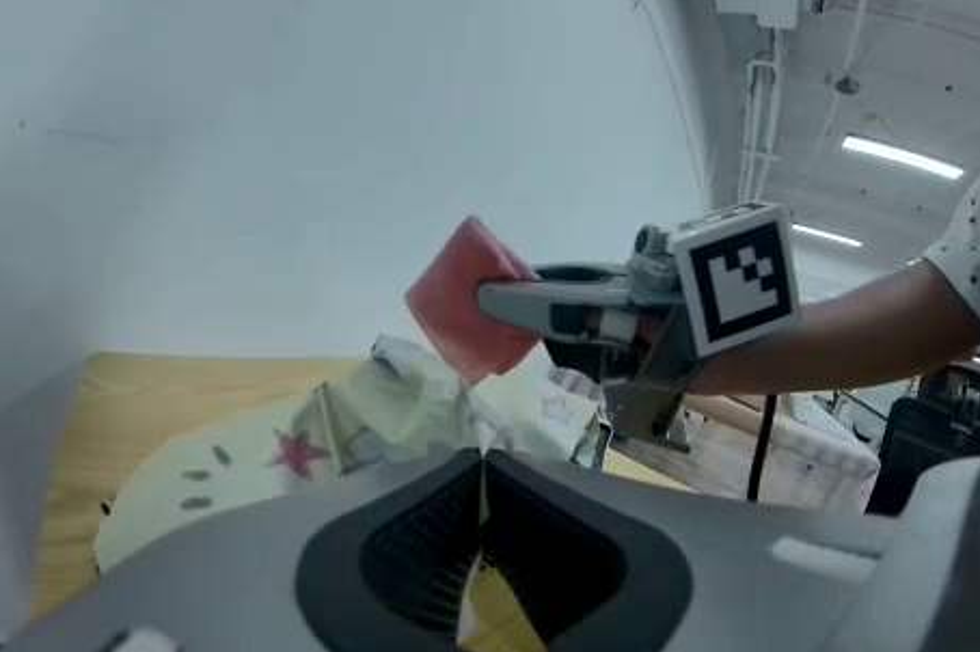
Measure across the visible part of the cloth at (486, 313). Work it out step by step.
True span: about 9.8 cm
Edges: (432, 262), (527, 352)
Apparent span = sqrt((527 - 432)^2 + (352 - 262)^2) = 131 px
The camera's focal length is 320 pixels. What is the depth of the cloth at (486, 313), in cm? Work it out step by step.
Distance = focal length * true span / apparent span = 320 * 9.8 / 131 = 23.9 cm
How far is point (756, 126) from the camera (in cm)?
201.9
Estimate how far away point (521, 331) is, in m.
0.226
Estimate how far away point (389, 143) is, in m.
0.476
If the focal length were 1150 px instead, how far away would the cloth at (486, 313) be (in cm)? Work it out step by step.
Distance = focal length * true span / apparent span = 1150 * 9.8 / 131 = 86.0 cm
